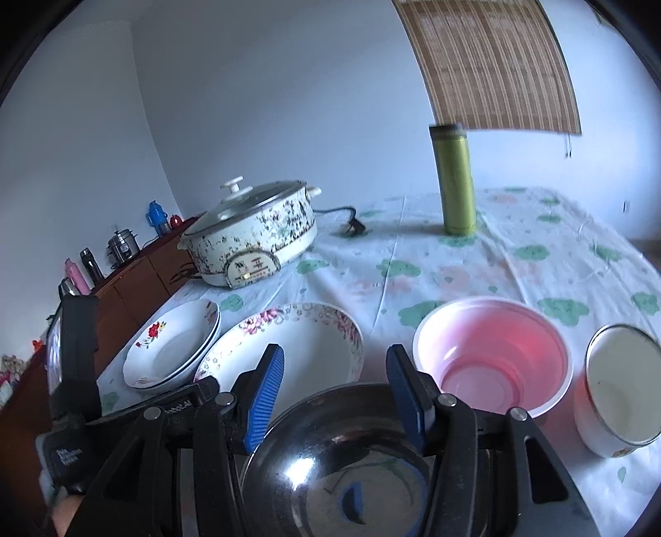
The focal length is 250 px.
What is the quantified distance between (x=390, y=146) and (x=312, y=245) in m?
1.37

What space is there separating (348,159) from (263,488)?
1822mm

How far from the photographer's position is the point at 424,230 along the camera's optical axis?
0.43 meters

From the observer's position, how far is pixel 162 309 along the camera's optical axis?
465 mm

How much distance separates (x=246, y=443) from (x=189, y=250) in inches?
18.56

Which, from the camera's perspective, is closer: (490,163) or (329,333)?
(329,333)

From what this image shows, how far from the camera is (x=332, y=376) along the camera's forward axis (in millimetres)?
223

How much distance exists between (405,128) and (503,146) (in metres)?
0.69

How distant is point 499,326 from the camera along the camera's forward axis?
173 mm

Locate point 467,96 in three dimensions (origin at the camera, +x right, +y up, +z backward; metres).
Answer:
(0.869, 1.222, -1.134)

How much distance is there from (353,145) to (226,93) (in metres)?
1.18

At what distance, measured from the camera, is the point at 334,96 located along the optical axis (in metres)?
1.38

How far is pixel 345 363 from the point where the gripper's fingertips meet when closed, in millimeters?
104

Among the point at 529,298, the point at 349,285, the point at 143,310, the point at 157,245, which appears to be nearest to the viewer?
the point at 529,298

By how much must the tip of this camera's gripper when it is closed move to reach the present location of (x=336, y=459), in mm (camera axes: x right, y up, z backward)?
(1, -73, -4)

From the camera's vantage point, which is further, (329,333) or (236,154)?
(236,154)

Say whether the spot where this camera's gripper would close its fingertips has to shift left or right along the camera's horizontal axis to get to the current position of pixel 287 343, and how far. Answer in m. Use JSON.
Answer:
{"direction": "left", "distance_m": 0.053}

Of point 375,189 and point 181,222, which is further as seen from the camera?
point 181,222

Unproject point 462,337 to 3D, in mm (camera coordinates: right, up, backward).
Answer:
(106, -43, -185)

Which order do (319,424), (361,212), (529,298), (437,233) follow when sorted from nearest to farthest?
1. (319,424)
2. (529,298)
3. (437,233)
4. (361,212)

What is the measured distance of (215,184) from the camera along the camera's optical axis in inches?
80.55

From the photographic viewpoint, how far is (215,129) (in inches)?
67.83

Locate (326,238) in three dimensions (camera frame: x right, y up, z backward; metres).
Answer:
(-0.014, 0.096, -0.520)

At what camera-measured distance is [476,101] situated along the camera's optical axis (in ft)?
3.71

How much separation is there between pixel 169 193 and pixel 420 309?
2890mm

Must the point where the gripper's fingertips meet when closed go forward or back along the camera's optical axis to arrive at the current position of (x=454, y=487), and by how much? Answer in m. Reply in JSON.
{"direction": "back", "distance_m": 0.091}

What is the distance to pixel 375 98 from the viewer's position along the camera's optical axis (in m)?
1.32
